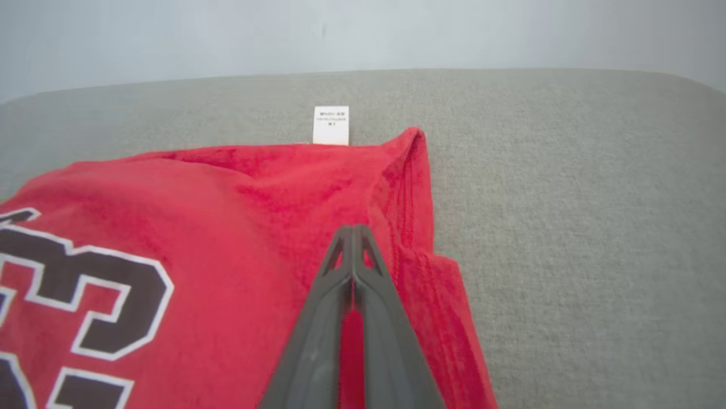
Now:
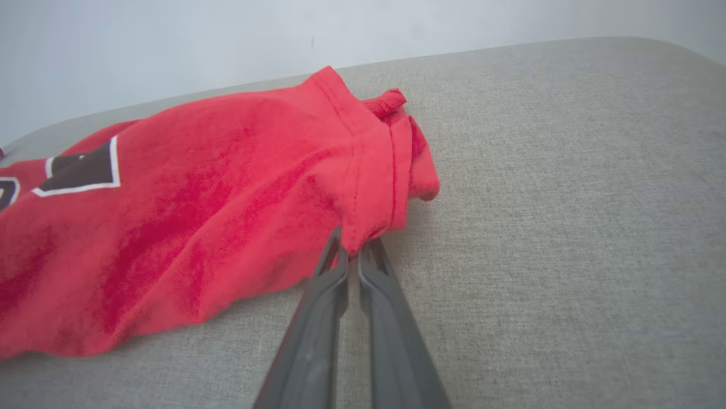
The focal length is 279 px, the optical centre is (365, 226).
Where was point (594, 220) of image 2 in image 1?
[638, 357]
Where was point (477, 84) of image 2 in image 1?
[513, 130]
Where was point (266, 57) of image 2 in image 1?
[272, 40]
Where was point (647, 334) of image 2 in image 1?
out of view
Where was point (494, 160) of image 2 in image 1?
[531, 252]
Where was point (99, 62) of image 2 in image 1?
[85, 26]
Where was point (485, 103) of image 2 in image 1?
[521, 162]
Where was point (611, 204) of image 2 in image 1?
[658, 336]
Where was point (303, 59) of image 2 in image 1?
[313, 47]
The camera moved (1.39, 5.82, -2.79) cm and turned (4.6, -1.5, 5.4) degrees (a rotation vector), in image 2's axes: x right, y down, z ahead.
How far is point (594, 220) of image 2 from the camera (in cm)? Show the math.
Match in image 1: (638, 357)
Lens distortion: too large to triangulate
Depth ≈ 13.7 cm
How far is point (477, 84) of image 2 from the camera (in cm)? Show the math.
Match in image 1: (513, 130)
Lens distortion: small
Without the rotation = (513, 130) rotated by (-4.6, 1.5, -5.4) degrees = (510, 140)
Parallax in y = 140 − 84 = 56 px
Pixels from centre = 140 − 226 = -86 px
Depth = (focal length × move down − pixels from centre × move ahead) ÷ parallax = (279 × 5.82 − (-86) × (-2.79)) ÷ 56 = (1623.78 − 239.94) ÷ 56 = 1383.84 ÷ 56 = 24.7 cm
